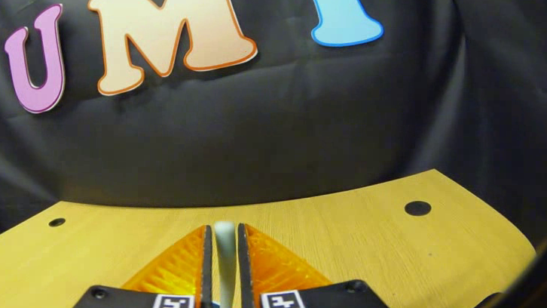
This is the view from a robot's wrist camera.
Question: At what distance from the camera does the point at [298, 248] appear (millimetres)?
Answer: 360 millimetres

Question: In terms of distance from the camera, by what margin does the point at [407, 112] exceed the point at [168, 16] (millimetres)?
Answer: 100 millimetres

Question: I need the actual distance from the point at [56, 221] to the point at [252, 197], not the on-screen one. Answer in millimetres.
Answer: 510 millimetres

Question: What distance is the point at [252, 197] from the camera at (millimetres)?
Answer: 537 millimetres

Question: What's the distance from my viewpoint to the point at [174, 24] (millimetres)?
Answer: 423 millimetres

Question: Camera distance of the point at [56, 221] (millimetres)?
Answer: 406 millimetres

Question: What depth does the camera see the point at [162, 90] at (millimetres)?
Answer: 463 millimetres

